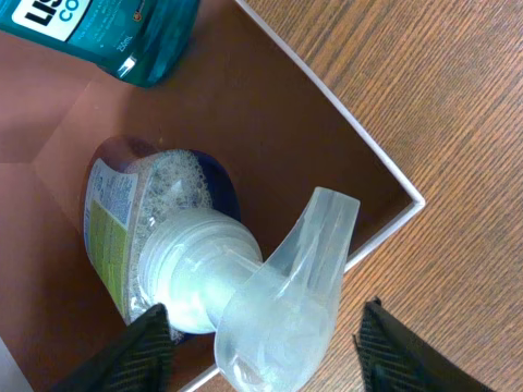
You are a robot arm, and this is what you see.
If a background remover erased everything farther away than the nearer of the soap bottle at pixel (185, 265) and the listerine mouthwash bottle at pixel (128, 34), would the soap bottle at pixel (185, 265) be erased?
No
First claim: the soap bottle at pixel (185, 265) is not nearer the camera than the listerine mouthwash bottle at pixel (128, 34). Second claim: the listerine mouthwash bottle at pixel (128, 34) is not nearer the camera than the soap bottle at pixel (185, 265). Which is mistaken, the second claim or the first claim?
The first claim
